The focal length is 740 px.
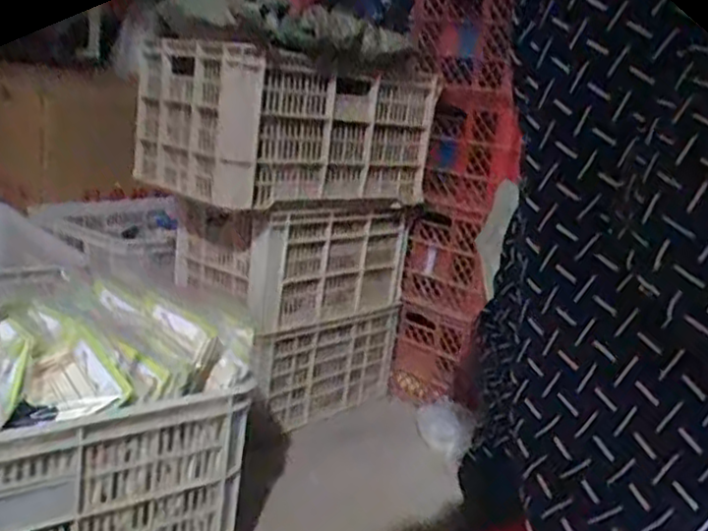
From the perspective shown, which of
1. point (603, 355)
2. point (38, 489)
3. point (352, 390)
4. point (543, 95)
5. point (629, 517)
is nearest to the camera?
point (629, 517)

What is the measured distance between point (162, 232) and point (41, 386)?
1067 millimetres

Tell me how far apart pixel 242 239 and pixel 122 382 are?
1.638 feet

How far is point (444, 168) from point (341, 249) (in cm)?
27.0

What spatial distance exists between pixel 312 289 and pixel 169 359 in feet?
1.89

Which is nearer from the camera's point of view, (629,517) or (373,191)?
(629,517)

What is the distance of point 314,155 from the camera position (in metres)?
1.30

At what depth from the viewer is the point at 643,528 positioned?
186 mm

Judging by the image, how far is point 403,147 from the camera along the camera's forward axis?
1469mm

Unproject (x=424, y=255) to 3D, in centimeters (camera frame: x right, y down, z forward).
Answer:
(15.1, -2.2, 158.8)

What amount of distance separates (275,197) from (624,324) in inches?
43.18

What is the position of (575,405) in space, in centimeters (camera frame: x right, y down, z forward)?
(6.5, 4.1, 21.8)

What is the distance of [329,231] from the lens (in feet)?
4.61

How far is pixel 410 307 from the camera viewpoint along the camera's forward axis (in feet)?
5.25

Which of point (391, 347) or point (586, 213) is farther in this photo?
point (391, 347)

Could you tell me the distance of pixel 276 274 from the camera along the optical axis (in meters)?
1.33

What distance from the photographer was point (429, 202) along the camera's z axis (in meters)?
1.52

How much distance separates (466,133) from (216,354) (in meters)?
0.78

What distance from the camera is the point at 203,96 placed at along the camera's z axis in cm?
126.9

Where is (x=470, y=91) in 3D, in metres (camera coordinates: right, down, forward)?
(0.231, -0.344, 1.467)

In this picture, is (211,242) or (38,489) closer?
(38,489)

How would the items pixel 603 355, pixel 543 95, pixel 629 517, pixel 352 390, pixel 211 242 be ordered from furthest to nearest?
pixel 352 390
pixel 211 242
pixel 543 95
pixel 603 355
pixel 629 517

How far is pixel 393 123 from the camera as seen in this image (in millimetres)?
1432
